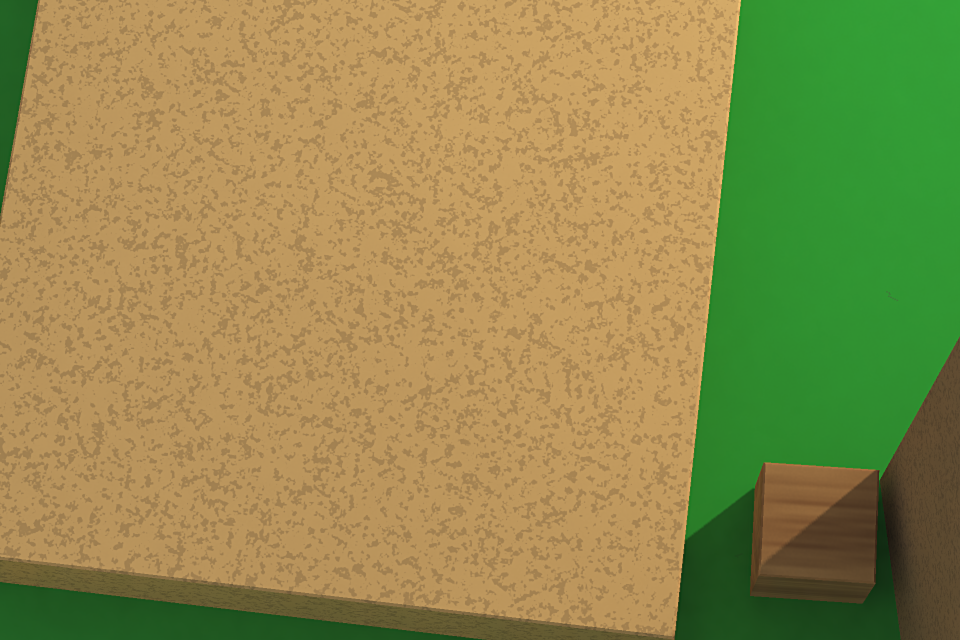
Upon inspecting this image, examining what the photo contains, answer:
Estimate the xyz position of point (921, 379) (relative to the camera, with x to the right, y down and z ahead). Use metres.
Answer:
(0.142, 0.019, 0.904)

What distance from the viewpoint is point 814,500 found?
858 millimetres

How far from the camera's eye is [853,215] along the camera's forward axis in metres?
0.92

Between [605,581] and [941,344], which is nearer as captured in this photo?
[605,581]

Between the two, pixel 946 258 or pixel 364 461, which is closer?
pixel 364 461

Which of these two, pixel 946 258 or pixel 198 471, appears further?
pixel 946 258

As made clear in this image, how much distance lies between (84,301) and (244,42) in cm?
9.8

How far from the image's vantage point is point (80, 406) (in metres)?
0.86

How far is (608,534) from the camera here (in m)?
0.85

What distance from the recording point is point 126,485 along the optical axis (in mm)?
854

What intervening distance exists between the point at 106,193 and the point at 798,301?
8.86 inches

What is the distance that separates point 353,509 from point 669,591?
3.88 inches

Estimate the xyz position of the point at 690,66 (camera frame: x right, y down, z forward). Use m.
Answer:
(0.067, -0.080, 0.888)

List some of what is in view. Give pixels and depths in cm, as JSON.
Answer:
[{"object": "block", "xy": [814, 533], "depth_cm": 85.5}]

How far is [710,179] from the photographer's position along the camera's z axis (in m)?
0.88

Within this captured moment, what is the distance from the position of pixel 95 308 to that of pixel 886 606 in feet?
0.87

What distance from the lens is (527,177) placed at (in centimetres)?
87.9

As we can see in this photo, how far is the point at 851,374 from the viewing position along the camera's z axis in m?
0.91
